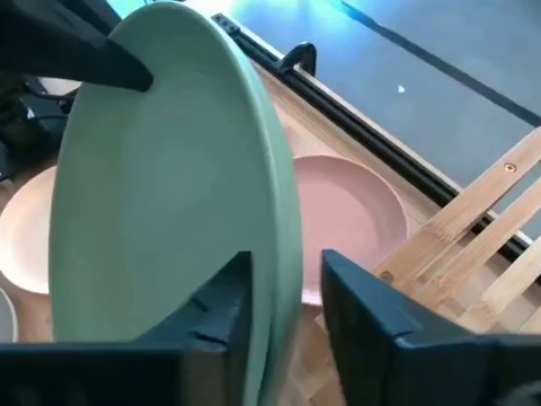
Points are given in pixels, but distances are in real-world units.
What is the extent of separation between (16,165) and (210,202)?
1.523 ft

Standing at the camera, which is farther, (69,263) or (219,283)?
(69,263)

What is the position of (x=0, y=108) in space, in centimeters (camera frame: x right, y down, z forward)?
(-33.5, -11.7, 43.4)

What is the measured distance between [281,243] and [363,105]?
1751mm

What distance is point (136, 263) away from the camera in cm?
17.8

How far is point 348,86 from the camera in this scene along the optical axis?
1.788 metres

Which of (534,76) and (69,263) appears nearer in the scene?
(69,263)

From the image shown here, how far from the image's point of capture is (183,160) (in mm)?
160

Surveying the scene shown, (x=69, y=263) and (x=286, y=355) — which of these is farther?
(x=69, y=263)

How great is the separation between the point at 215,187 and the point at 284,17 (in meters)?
2.222

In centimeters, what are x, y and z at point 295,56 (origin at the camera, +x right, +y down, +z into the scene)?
(3.9, -22.9, 57.4)

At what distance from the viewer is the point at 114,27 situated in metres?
0.170

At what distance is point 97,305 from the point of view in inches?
7.37

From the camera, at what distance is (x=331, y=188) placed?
18.91 inches

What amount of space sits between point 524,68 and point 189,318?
7.500ft

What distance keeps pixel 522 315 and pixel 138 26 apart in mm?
449

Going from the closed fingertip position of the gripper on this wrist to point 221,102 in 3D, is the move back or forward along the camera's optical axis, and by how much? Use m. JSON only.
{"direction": "forward", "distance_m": 0.028}

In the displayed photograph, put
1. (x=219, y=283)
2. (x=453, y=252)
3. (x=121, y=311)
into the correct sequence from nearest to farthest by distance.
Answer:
(x=219, y=283) < (x=121, y=311) < (x=453, y=252)

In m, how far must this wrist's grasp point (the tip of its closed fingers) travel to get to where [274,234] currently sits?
0.025

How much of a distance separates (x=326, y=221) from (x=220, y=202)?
0.334m

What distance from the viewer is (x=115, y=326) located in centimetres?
17.5

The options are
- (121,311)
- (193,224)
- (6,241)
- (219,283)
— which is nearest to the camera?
(219,283)

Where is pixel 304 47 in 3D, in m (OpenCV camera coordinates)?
(0.054, -0.244, 0.576)

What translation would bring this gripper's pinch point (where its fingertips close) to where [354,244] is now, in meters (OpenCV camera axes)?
(0.094, 0.030, 0.330)

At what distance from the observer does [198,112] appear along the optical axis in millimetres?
152

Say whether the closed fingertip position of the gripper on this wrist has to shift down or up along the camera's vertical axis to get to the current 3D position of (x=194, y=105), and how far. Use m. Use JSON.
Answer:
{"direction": "up", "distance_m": 0.060}

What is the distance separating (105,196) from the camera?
0.205 meters
